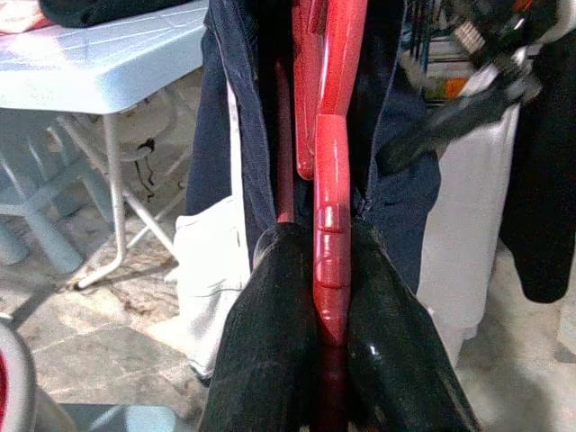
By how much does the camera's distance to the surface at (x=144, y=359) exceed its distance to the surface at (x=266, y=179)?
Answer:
85.9 centimeters
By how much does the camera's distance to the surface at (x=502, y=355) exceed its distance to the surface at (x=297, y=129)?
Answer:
77.7 centimeters
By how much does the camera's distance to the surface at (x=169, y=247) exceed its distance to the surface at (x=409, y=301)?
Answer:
90.3 centimeters
